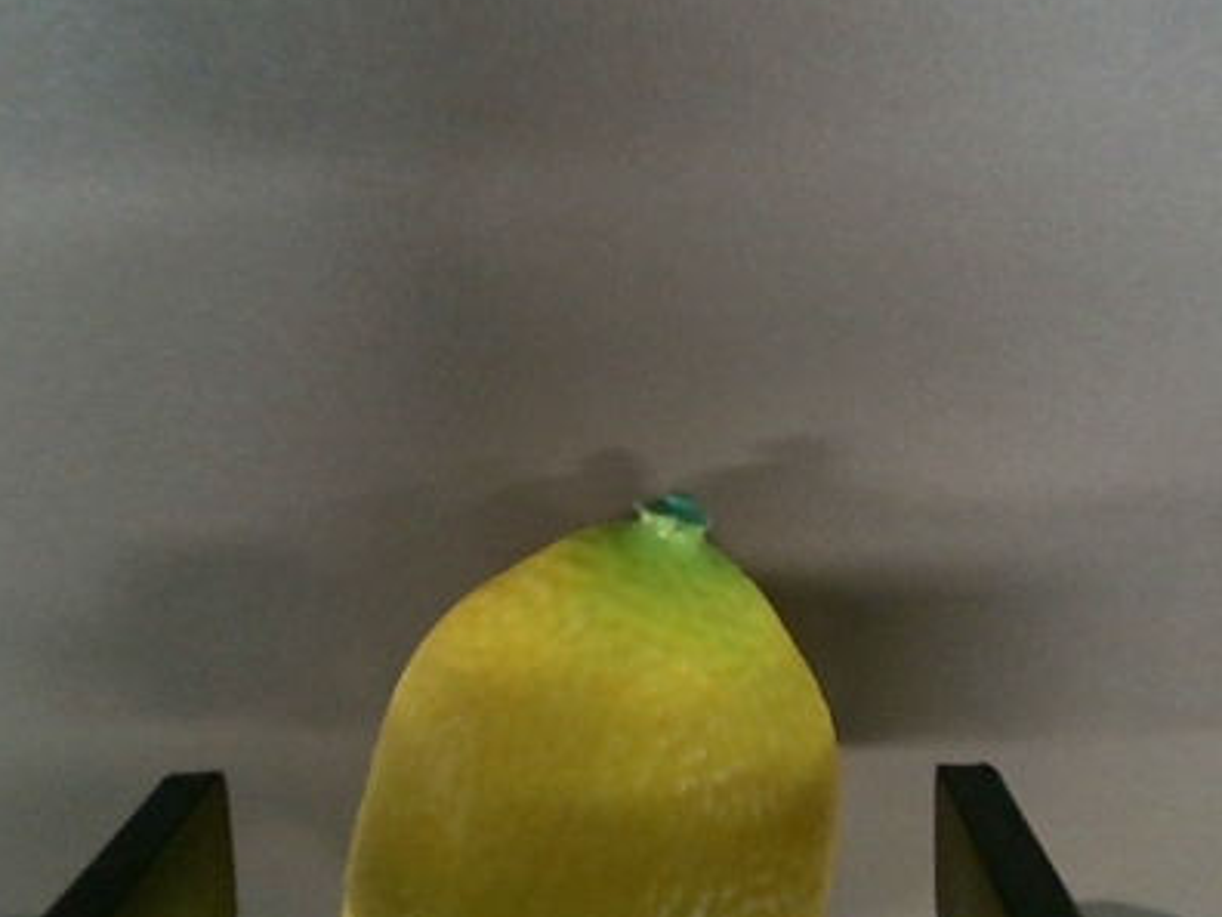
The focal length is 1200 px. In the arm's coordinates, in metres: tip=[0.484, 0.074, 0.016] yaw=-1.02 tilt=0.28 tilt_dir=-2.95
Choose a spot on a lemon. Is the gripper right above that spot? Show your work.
Lemon: pixel (587, 810)
Going straight down, the gripper lands at: (586, 785)
Gap right in the picture ≈ 0.005 m
Gap up in the picture ≈ 0.021 m (as if seen from straight overhead; perspective puts the point's pixel below the landing spot)
Picture right, in the arm's axes = (cos(yaw), sin(yaw)) = (cos(-1.02), sin(-1.02)) = (0.523, -0.852)
Picture up, in the arm's axes = (-sin(yaw), cos(yaw)) = (0.852, 0.523)
Move = gap right × picture right + gap up × picture up = 0.005 × (0.523, -0.852) + 0.021 × (0.852, 0.523) = (0.021, 0.007) m
Goal = tip + move = (0.484, 0.074) + (0.021, 0.007) = (0.505, 0.081) m
Distance to move = √(0.021² + 0.007²) = 0.022 m
Lined up (within 0.02 m)? 0.022 ≥ 0.02, so no
